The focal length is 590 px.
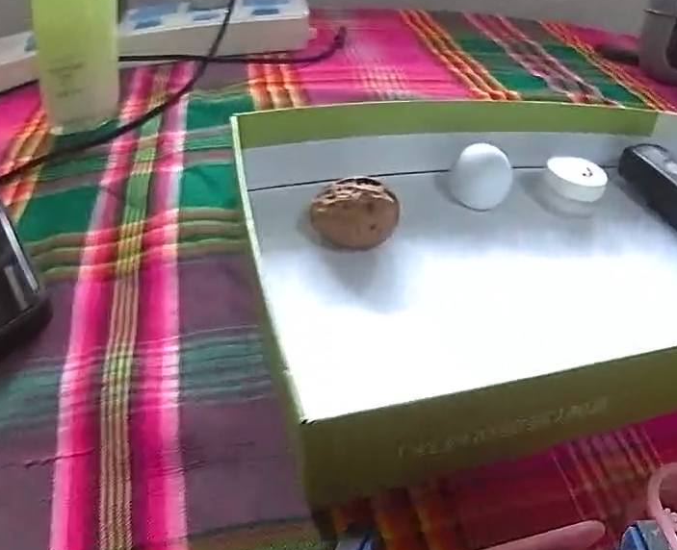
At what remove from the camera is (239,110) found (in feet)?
1.01

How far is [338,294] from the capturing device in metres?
0.19

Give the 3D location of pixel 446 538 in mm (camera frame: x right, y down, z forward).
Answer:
(24, 63, 129)

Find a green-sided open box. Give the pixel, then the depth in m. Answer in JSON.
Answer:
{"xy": [578, 420], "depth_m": 0.141}

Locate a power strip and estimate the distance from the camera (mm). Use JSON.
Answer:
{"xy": [165, 36], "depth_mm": 367}

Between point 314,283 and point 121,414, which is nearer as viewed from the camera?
point 121,414

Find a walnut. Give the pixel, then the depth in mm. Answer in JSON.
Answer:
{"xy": [354, 213], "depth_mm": 196}

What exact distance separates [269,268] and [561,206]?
0.12 m

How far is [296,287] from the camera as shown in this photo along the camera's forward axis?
7.74 inches

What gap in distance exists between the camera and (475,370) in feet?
0.56

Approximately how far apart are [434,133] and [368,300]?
0.09 metres

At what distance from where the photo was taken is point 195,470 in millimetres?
145

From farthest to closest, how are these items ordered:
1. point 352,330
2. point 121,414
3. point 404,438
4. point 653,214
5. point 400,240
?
1. point 653,214
2. point 400,240
3. point 352,330
4. point 121,414
5. point 404,438

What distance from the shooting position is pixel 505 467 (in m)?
0.14

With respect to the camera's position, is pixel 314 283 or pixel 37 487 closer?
pixel 37 487

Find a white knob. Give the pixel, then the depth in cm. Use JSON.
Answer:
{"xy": [480, 175], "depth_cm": 22.4}

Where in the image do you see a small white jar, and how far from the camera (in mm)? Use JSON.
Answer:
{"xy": [576, 185], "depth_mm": 224}

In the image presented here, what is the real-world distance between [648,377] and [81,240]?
8.14 inches

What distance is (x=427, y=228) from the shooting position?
8.83 inches

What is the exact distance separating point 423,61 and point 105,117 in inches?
8.21

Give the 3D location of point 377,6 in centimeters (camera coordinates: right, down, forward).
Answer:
(2.5, -27.9, 57.2)

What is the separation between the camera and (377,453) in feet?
0.41
